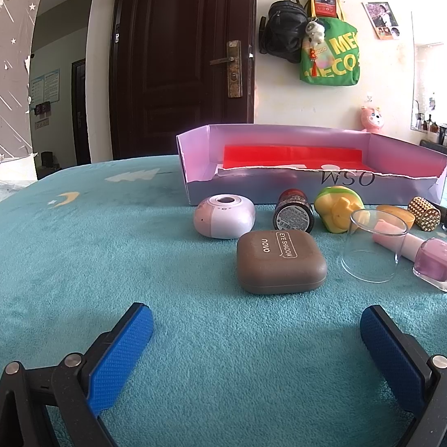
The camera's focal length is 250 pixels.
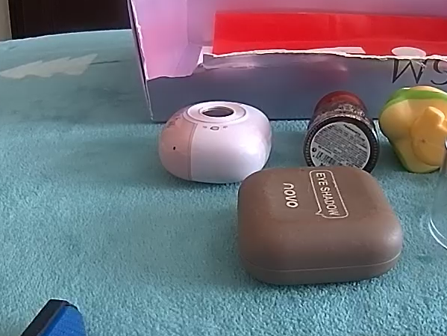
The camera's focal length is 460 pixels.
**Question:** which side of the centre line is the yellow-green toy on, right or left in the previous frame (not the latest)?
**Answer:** right

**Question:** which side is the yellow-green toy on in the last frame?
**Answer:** right

